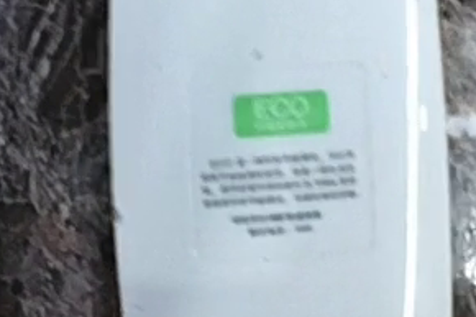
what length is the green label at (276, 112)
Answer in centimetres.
1.5
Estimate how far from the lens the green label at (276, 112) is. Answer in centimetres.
8.7
